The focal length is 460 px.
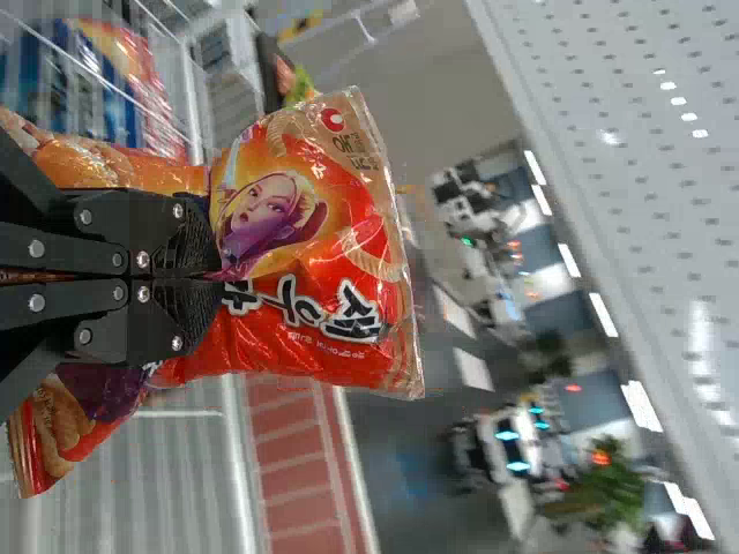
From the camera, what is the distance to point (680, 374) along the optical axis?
0.959 ft

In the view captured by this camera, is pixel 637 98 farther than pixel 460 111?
No

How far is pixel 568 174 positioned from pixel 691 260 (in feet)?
0.343

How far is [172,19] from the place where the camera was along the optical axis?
59.6cm

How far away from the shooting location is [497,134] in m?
2.335

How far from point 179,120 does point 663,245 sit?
1.737ft

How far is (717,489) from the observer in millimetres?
271

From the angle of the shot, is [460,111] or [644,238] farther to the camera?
[460,111]

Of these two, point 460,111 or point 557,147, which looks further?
point 460,111

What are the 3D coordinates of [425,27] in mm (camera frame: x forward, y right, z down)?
(1887, 212, -1035)

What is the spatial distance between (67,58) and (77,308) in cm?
51.2

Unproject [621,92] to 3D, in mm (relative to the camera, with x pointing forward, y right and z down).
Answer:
(355, 195, -143)

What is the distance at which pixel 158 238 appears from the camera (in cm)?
13.7

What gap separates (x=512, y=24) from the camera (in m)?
0.408

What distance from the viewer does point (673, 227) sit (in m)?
0.315

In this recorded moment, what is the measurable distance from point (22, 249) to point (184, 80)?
571 mm

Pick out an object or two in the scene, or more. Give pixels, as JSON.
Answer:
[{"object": "orange snack bag", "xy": [358, 248]}]

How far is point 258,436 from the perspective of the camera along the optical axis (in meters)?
0.414
